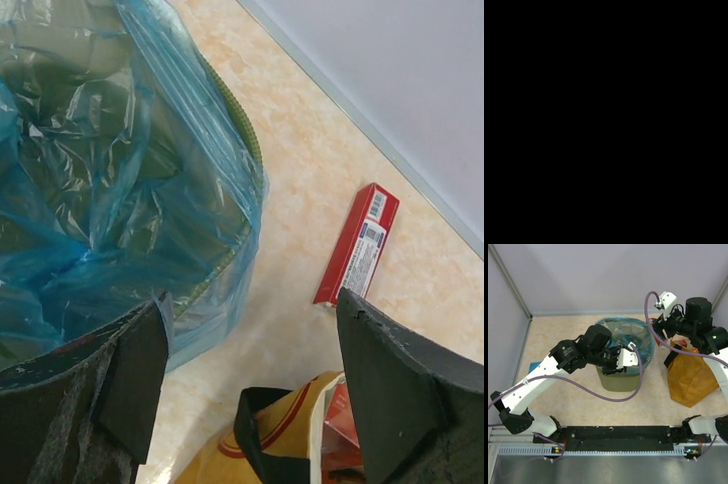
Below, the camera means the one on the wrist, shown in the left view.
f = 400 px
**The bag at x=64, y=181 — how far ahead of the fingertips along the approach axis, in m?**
0.116 m

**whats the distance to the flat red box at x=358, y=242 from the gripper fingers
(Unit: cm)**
38.6 cm

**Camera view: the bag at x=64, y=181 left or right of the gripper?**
left

